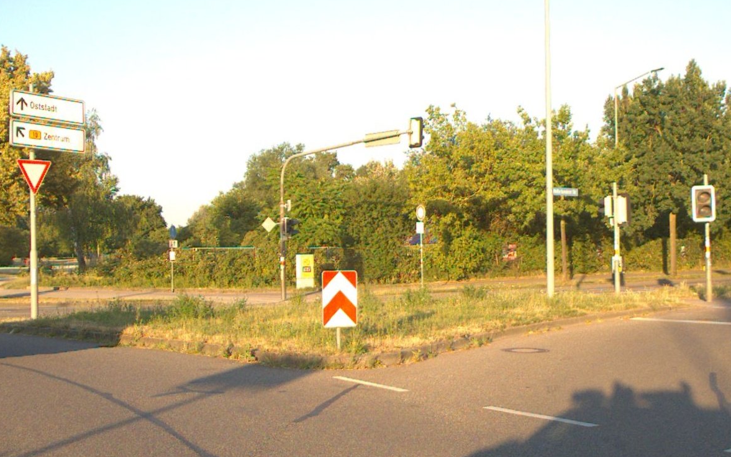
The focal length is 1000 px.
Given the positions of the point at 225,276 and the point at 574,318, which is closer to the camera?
the point at 574,318

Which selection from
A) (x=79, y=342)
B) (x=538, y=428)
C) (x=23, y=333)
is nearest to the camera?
(x=538, y=428)

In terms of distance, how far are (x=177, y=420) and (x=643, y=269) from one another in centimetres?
5588

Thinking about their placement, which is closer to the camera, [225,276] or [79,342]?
[79,342]

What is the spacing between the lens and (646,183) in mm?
54405

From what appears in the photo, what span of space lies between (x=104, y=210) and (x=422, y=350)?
57.7 m

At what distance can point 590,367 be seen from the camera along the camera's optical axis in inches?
525

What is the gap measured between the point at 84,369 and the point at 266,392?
12.2 feet

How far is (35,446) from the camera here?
789cm

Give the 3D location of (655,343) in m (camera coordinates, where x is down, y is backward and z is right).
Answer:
(1.81, -16.66, 4.81)

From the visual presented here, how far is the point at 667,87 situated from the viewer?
5283 cm

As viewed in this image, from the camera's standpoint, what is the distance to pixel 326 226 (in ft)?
157

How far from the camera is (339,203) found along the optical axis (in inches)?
1920

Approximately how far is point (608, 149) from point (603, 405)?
4098 centimetres

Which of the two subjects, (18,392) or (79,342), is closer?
(18,392)

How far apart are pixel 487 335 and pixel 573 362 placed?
3292 millimetres

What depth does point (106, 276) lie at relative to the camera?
174 feet

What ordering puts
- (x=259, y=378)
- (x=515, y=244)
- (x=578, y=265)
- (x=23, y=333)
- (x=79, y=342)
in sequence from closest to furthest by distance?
1. (x=259, y=378)
2. (x=79, y=342)
3. (x=23, y=333)
4. (x=515, y=244)
5. (x=578, y=265)

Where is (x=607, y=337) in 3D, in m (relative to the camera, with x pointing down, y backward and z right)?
(1.83, -17.68, 4.27)

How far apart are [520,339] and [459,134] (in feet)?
104

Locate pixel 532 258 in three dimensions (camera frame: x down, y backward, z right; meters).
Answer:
(1.55, -55.11, 9.16)

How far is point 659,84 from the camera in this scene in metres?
53.0

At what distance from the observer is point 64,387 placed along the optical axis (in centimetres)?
1160
